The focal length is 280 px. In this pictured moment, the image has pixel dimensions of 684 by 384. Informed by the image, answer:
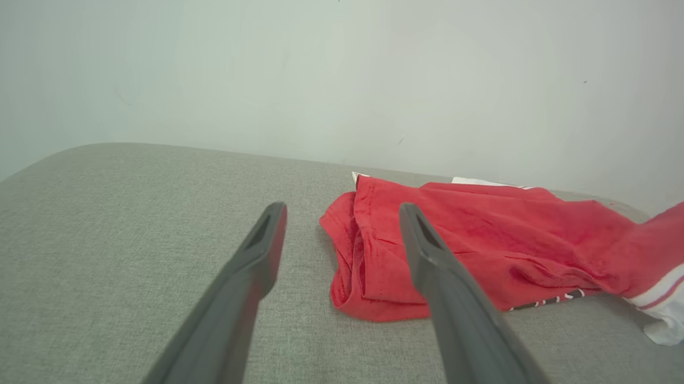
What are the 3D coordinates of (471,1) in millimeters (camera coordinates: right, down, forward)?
(241, -355, 530)

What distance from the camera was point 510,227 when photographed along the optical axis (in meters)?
0.276

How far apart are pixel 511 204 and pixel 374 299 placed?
0.194 meters

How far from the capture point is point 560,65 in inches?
23.91

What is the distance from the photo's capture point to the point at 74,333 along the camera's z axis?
16.3 centimetres

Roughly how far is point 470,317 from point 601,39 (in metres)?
0.818

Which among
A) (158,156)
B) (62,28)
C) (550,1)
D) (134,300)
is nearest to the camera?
(134,300)

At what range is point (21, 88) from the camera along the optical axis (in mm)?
494

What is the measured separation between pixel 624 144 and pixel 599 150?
0.074 m

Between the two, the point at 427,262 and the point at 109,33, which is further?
the point at 109,33

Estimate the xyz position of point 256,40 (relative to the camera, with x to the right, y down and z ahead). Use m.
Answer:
(-0.157, -0.279, 0.517)

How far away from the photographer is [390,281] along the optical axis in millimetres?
202

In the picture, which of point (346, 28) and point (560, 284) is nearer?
point (560, 284)

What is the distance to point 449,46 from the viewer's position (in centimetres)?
56.3

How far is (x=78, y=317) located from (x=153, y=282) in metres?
0.048

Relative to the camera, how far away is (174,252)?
0.749ft

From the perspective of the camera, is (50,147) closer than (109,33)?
No

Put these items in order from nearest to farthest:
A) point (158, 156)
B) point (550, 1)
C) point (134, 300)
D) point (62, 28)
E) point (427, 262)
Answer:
point (427, 262), point (134, 300), point (158, 156), point (62, 28), point (550, 1)

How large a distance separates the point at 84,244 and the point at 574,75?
882mm

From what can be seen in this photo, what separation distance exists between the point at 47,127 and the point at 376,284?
2.421 feet

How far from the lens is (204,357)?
0.055 meters

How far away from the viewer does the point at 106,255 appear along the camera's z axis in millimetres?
216

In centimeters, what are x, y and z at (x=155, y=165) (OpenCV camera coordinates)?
(-24.1, -3.5, 35.4)
